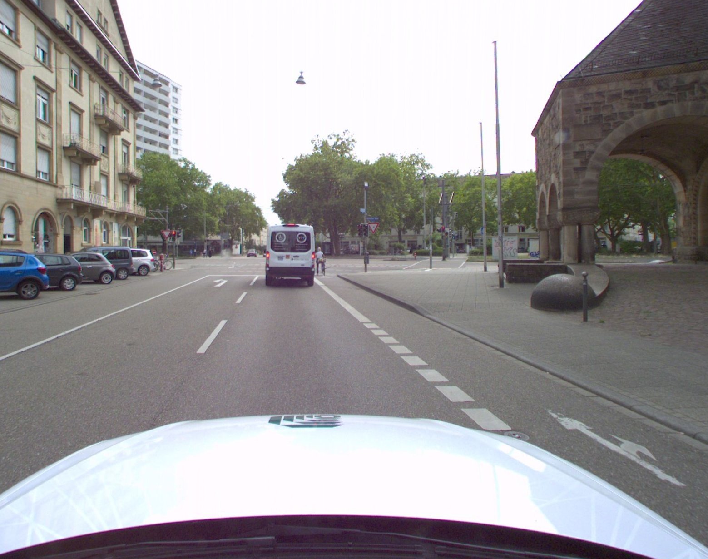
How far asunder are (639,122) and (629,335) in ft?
33.9

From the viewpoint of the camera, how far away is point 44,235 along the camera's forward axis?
1027 inches

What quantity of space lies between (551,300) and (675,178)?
14.6 m

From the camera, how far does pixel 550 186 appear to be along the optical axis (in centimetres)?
1841

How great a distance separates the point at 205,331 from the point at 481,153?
65.9ft

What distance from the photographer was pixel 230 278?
77.0 ft

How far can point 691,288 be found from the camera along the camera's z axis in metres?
11.8

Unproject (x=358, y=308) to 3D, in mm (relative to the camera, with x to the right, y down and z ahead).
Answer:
(15, 695, 11548)

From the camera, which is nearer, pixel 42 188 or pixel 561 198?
pixel 561 198

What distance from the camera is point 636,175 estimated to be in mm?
61960

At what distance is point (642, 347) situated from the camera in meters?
6.91

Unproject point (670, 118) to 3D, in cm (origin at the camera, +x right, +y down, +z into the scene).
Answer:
(973, -505, 1490)

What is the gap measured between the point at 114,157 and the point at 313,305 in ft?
107

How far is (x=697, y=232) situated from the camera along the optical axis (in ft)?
63.6

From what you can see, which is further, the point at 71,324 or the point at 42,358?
the point at 71,324

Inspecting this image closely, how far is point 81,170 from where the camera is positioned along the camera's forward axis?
2923 centimetres

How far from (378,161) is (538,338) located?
66846 millimetres

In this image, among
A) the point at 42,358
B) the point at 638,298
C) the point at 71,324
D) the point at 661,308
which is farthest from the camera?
the point at 638,298

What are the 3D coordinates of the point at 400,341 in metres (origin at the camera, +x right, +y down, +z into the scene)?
(0.68, 0.97, 7.41)

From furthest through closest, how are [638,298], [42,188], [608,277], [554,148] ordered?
1. [42,188]
2. [554,148]
3. [608,277]
4. [638,298]

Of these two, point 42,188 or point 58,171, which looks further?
point 58,171

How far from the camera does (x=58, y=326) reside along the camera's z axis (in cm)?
865

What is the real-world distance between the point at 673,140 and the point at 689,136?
861 mm
